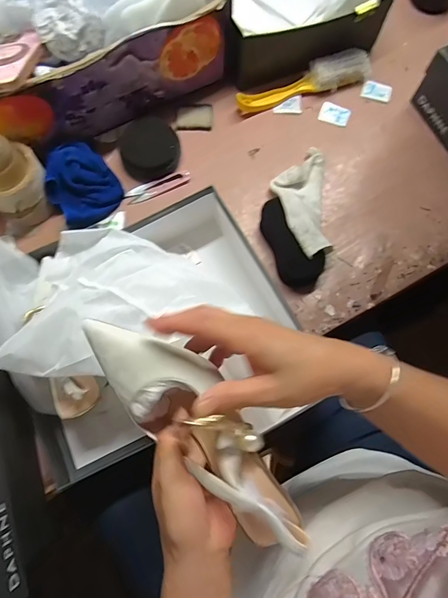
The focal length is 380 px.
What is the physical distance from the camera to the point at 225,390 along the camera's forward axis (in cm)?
27.0

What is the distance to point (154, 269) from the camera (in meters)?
0.436

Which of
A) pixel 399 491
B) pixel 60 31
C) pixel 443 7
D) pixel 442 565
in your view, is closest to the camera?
pixel 442 565

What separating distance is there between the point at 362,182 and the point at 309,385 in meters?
0.437

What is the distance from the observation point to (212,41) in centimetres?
55.3

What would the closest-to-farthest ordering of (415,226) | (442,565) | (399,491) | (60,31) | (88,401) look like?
(442,565), (399,491), (88,401), (60,31), (415,226)

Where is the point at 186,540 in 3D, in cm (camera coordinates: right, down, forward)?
(-2.8, 17.9, 27.7)

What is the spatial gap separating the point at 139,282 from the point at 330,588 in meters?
0.330

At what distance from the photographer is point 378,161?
607 mm

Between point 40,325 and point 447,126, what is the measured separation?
2.101 ft

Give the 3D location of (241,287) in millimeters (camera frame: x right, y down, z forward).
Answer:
(25, -17, 538)

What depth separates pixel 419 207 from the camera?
0.590 m

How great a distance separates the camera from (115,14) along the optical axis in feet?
1.540

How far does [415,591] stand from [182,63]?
650 mm

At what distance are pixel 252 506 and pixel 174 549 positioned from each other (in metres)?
0.067

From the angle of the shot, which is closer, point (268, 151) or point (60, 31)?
point (60, 31)

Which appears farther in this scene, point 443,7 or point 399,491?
point 443,7

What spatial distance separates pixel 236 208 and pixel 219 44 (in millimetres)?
241

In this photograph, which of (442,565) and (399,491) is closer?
(442,565)

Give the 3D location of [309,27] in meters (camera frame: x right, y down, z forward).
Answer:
(0.149, -0.475, 0.670)

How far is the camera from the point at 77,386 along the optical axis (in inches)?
15.88

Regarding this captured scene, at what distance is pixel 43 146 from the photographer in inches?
22.08

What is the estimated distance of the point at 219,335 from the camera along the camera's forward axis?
11.07 inches
